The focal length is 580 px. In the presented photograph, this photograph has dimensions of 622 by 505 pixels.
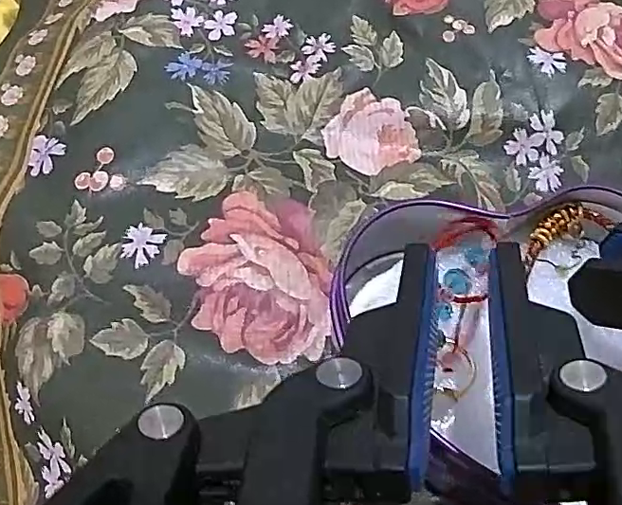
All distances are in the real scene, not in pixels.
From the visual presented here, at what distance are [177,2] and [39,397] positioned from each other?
16.9cm

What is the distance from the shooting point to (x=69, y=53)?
0.228m

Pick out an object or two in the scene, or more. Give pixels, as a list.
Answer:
- blue-bead cord (459, 283)

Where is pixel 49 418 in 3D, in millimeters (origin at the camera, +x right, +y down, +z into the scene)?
(-80, 53, 159)

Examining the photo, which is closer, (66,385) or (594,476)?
(594,476)

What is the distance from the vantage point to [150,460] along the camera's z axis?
0.240 feet

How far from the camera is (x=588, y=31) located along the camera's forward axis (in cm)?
20.7

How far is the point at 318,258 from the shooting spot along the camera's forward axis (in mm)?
181

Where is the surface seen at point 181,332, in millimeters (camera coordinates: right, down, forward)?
(-39, 25, 171)

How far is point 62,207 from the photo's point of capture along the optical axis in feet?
0.620

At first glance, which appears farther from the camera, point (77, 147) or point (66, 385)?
point (77, 147)

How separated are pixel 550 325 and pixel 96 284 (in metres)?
0.134

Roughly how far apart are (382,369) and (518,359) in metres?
0.021

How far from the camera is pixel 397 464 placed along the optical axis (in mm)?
74

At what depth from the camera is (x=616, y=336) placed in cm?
14.6

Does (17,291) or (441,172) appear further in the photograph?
(441,172)

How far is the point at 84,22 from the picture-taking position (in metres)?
0.237

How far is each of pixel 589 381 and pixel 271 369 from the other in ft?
0.346
